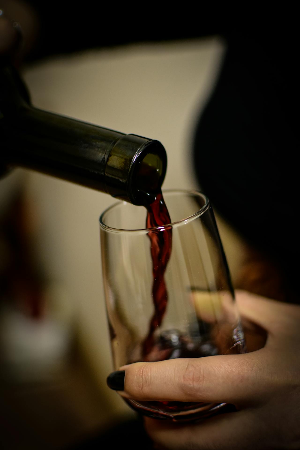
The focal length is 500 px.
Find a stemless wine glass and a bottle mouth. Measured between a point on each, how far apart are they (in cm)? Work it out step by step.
Stemless wine glass: pixel (186, 289), depth ≈ 23.7 cm
Bottle mouth: pixel (147, 172), depth ≈ 22.7 cm
Offset in the image plane ≈ 5.7 cm
Depth offset = 23.7 - 22.7 = 1.0 cm
Straight-line distance = sqrt(offset in the image plane^2 + depth offset^2) = sqrt(5.7^2 + 1.0^2) = 5.8 cm
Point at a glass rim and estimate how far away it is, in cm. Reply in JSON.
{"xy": [161, 226], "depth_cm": 22.4}
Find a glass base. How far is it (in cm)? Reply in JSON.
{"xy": [175, 409], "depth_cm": 24.3}
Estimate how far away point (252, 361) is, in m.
0.23
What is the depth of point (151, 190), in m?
0.23
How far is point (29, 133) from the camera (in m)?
0.24
